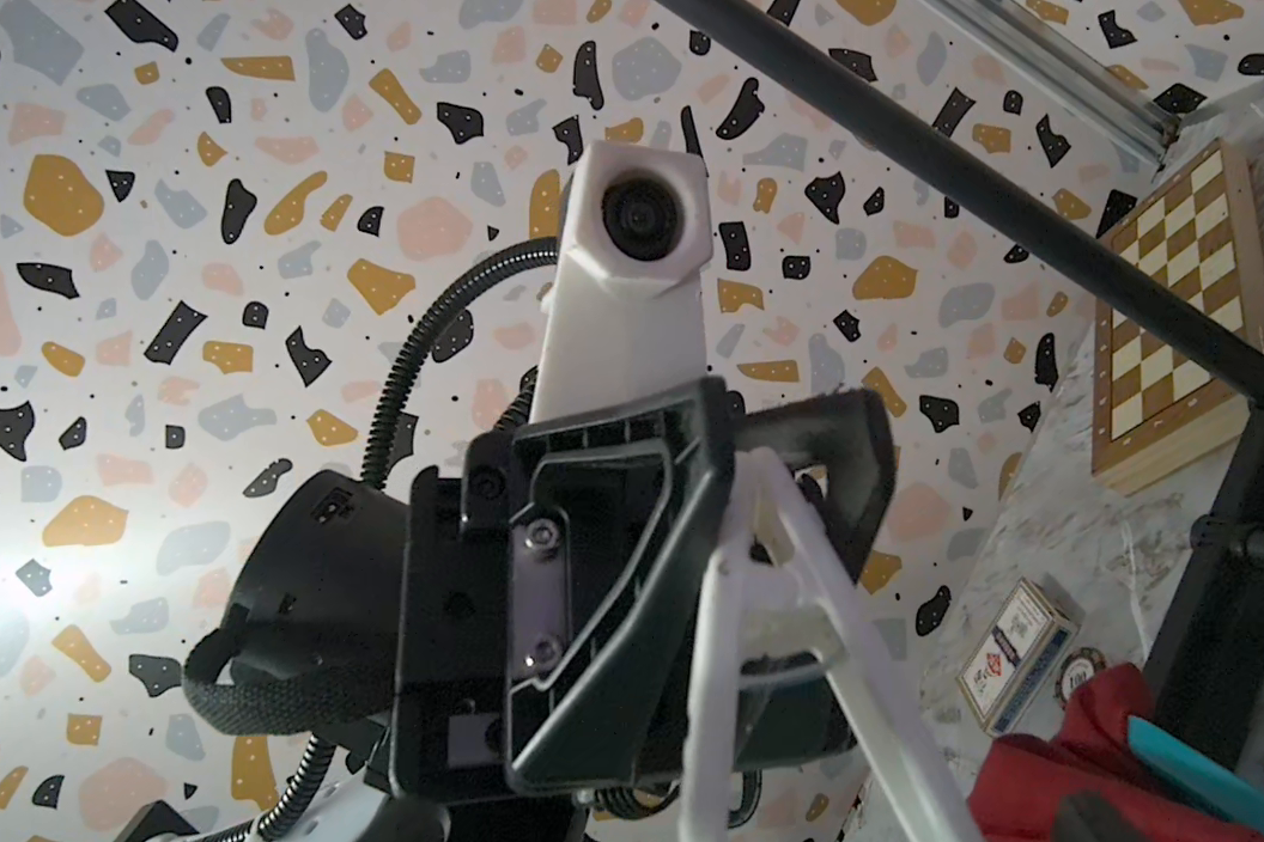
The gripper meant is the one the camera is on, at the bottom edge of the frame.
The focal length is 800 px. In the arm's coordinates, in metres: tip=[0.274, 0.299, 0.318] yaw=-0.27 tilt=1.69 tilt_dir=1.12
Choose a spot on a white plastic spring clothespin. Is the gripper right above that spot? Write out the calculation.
White plastic spring clothespin: pixel (913, 763)
Spot straight below the gripper: (751, 836)
Gap right in the picture ≈ 0.017 m
Gap up in the picture ≈ 0.002 m
Picture right, in the arm's axes = (cos(yaw), sin(yaw)) = (cos(-0.27), sin(-0.27)) = (0.964, -0.267)
Picture up, in the arm's axes = (-sin(yaw), cos(yaw)) = (0.267, 0.964)
Move = gap right × picture right + gap up × picture up = 0.017 × (0.964, -0.267) + 0.002 × (0.267, 0.964) = (0.017, -0.003) m
New position = tip + move = (0.274, 0.299) + (0.017, -0.003) = (0.291, 0.296) m
Length of the move = √(0.017² + (-0.003)²) = 0.017 m
Lined up (within 0.02 m)? 0.017 < 0.02, so yes
